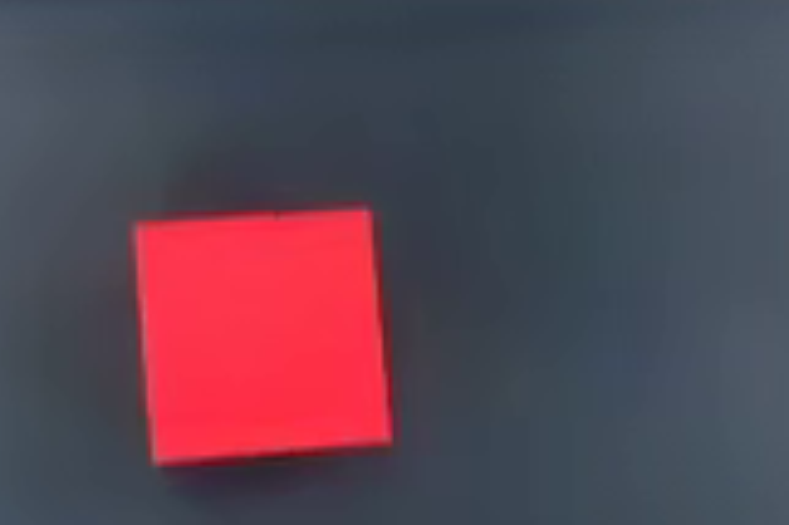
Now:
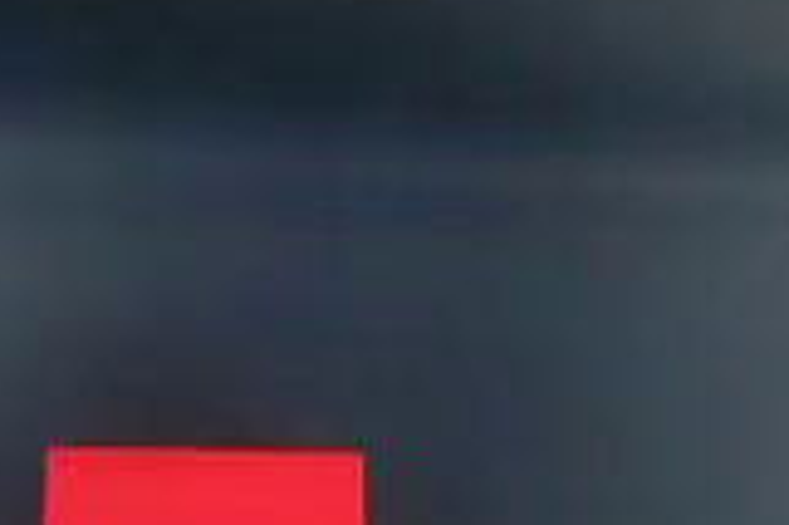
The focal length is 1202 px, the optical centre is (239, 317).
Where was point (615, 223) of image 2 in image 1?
[598, 20]
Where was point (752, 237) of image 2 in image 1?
[718, 21]
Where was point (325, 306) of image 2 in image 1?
[357, 114]
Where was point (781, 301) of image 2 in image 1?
[745, 73]
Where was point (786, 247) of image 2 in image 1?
[749, 26]
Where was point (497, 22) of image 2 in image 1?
out of view
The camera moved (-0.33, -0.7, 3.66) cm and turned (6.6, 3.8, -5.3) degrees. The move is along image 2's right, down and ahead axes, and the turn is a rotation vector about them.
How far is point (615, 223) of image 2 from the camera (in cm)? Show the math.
Same point in image 1: (598, 20)
Lens distortion: small
Corrected for the turn = (598, 20) rotated by (-6.6, -3.8, 5.3) degrees = (525, 196)
Disparity in x = 525 − 615 = -90 px
Pixels from centre = 525 − 239 = 286 px
Depth = (focal length × move right − pixels from centre × move ahead) ÷ disparity = (1202 × (-0.33) − 286 × 3.66) ÷ (-90) = (-396.66 − 1046.76) ÷ (-90) = -1443.42 ÷ (-90) = 16.0 cm
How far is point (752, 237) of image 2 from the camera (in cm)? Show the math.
Same point in image 1: (718, 21)
Lens distortion: small
Corrected for the turn = (718, 21) rotated by (-6.6, -3.8, 5.3) degrees = (638, 209)
Disparity in x = 638 − 752 = -114 px
Pixels from centre = 638 − 239 = 399 px
Depth = (focal length × move right − pixels from centre × move ahead) ÷ disparity = (1202 × (-0.33) − 399 × 3.66) ÷ (-114) = (-396.66 − 1460.34) ÷ (-114) = -1857 ÷ (-114) = 16.3 cm
